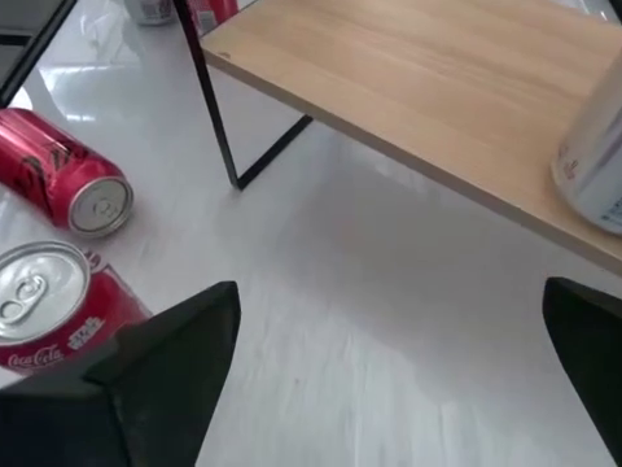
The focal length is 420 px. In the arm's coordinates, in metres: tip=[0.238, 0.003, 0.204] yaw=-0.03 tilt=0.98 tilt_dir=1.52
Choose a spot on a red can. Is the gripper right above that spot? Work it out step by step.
Red can: at (25, 153)
Spot straight below the gripper: (361, 444)
Gap right in the picture ≈ -0.256 m
Gap up in the picture ≈ 0.182 m
Picture right, in the arm's axes = (cos(yaw), sin(yaw)) = (cos(-0.03), sin(-0.03)) = (1.000, -0.030)
Picture up, in the arm's axes = (-sin(yaw), cos(yaw)) = (0.030, 1.000)
Move = gap right * picture right + gap up * picture up = -0.256 * (1.000, -0.030) + 0.182 * (0.030, 1.000) = (-0.251, 0.190) m
New position = tip + move = (0.238, 0.003) + (-0.251, 0.190) = (-0.013, 0.193) m
Length of the move = sqrt((-0.251)^2 + 0.190^2) = 0.315 m
Lined up (within 0.02 m)? 0.315 >= 0.02, so no
